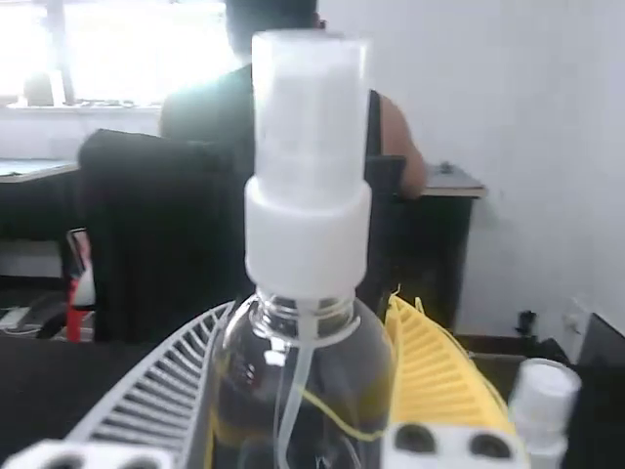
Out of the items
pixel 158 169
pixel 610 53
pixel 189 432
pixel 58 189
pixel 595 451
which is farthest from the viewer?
pixel 58 189

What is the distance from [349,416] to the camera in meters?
0.089

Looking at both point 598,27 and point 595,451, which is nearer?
point 595,451

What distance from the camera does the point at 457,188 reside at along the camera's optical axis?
153.0cm

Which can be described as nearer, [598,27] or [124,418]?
[124,418]

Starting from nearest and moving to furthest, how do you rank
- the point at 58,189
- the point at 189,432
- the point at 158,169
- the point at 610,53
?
the point at 189,432, the point at 158,169, the point at 610,53, the point at 58,189

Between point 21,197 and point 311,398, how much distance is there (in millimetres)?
2296

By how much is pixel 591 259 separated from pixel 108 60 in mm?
2140

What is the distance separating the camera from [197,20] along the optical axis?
196.2 cm

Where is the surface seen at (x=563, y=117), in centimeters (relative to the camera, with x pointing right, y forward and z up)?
(93.2, 158.2, 39.7)

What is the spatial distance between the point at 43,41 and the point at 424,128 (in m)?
1.791

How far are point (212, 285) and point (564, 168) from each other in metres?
1.481

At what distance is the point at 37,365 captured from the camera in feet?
1.328

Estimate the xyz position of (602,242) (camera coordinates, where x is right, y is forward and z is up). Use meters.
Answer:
(0.943, 1.396, -0.042)

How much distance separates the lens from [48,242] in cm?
208.1

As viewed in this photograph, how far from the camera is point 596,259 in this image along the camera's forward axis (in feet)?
4.689

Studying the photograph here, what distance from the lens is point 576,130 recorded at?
1563 millimetres

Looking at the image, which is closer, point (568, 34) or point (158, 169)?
point (158, 169)

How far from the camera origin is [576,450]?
318 millimetres

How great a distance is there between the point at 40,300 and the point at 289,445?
7.188 ft

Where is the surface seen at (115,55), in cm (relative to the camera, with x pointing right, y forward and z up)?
(-86.0, 206.6, 80.7)

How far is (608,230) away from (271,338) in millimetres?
1578

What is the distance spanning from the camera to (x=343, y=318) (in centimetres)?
9.2
